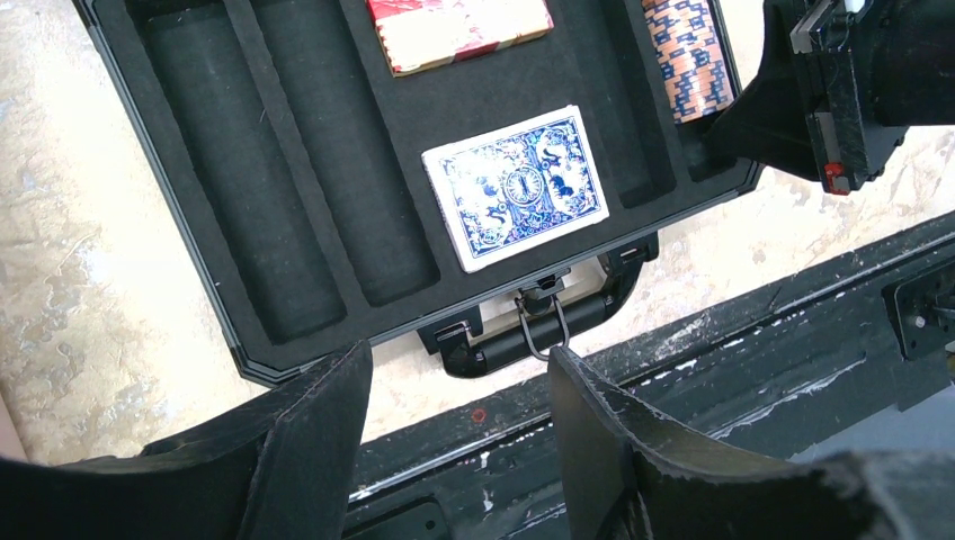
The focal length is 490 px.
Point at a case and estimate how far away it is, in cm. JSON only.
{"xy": [286, 132], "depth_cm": 23.6}
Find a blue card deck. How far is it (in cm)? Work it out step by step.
Pixel: (515, 182)
Edge pixels: (444, 213), (592, 164)
Span in the image = √((592 - 444)² + (213 - 164)²) = 156 px
Physical span ≈ 8.9 cm
Distance from the camera = focal length × physical span / span in the image = 490 × 8.9 / 156 = 28.0 cm
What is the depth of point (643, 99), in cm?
29.6
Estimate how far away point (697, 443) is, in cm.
7.5
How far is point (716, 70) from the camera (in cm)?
28.1
